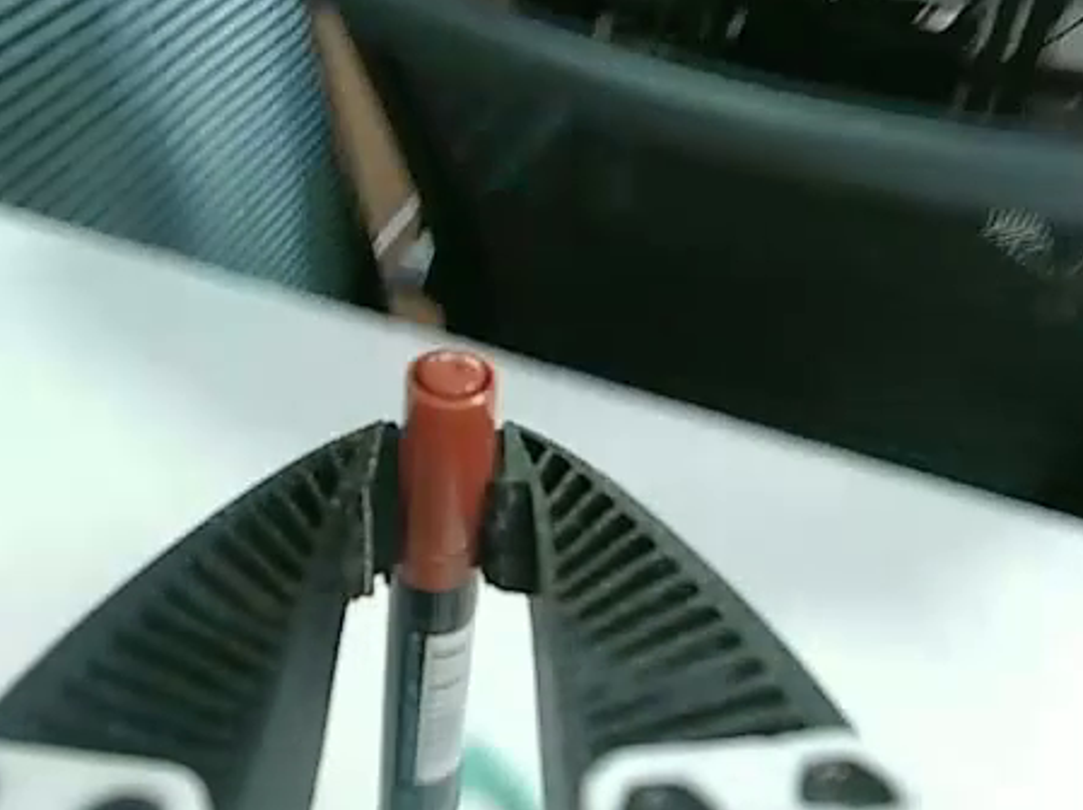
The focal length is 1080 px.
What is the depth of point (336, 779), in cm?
35.9
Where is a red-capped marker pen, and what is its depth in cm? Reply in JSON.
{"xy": [447, 454], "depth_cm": 12.4}
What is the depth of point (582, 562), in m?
0.103
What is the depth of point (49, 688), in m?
0.084
